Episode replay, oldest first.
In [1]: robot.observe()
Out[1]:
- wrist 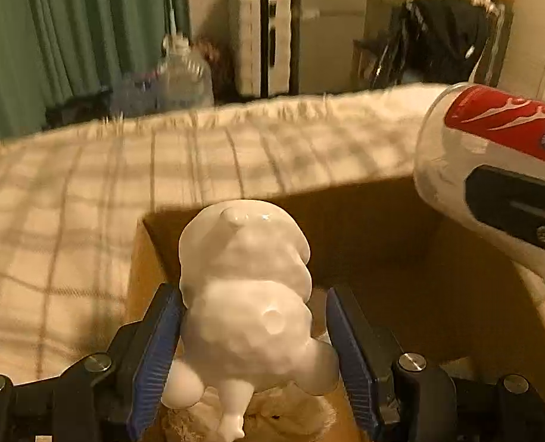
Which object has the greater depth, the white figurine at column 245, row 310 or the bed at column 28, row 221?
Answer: bed
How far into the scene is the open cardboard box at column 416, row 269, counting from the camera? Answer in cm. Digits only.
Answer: 29.9
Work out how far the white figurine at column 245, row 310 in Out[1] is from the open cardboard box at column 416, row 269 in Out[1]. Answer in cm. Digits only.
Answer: 24.1
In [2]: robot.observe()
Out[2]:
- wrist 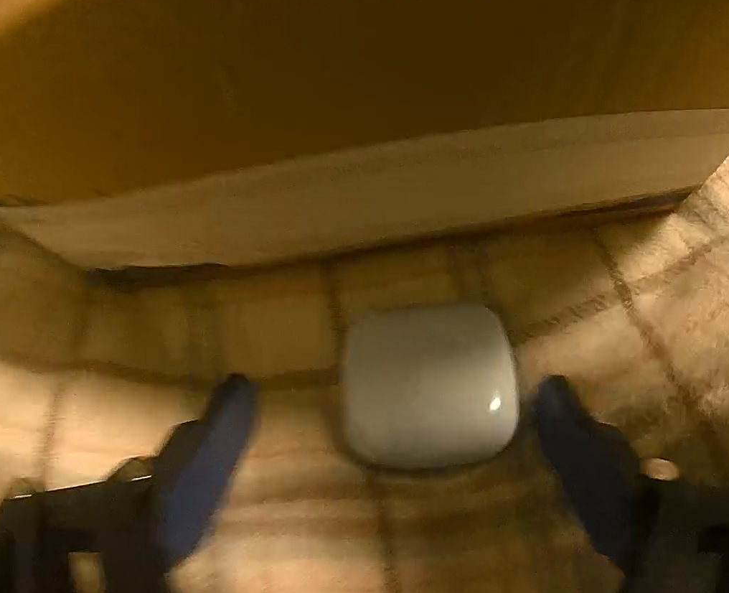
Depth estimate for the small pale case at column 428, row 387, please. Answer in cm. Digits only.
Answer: 11.2
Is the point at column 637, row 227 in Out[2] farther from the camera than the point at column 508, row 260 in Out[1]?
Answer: Nope.
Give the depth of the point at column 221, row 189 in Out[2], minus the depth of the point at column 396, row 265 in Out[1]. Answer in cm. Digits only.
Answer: -21.8
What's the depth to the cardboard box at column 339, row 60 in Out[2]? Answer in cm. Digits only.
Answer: 5.6
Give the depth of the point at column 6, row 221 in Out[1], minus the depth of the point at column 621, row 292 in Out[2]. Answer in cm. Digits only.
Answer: 16.5
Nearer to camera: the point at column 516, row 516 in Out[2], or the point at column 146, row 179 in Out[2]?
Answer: point at column 146, row 179 in Out[2]
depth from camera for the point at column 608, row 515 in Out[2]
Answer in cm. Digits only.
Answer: 6.7
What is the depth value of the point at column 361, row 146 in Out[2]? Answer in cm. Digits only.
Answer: 7.4
